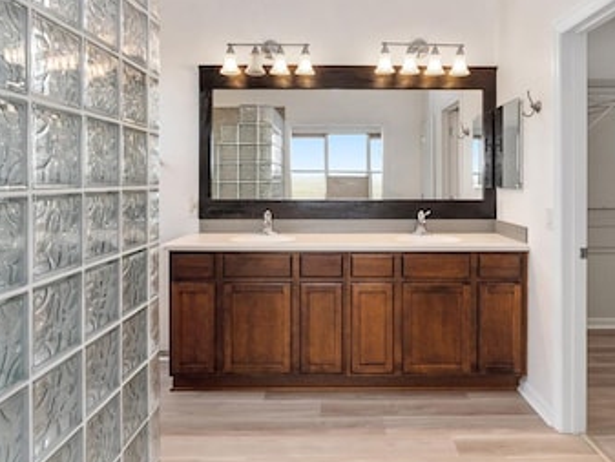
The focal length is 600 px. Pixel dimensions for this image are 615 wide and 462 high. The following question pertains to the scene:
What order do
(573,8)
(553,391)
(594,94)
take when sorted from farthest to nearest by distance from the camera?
(594,94)
(553,391)
(573,8)

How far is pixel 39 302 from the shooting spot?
1.32m

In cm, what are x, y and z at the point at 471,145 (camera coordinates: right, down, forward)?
(113, -59, 402)

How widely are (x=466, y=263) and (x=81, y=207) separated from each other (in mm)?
2482

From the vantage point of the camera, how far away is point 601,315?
483cm

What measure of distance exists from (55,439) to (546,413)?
252cm

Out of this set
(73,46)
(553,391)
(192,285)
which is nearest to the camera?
(73,46)

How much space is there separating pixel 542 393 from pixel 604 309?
6.59 feet

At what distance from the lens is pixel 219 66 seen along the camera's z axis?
405 cm

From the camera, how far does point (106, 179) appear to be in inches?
65.9

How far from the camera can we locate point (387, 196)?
408 cm

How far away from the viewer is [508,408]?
332 cm

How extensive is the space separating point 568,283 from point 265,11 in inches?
102

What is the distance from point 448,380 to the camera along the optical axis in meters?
3.57

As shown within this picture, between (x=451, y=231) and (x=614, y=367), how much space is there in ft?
4.44

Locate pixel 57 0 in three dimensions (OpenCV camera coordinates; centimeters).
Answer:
(-57, -52, 135)

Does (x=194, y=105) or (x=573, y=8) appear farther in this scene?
(x=194, y=105)

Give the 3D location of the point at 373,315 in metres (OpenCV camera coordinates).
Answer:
(0.39, 0.48, 3.55)

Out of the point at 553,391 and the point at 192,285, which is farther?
the point at 192,285

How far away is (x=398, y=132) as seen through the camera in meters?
4.06

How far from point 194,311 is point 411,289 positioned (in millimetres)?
1276

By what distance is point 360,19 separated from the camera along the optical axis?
13.0 feet

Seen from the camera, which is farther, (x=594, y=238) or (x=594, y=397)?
(x=594, y=238)
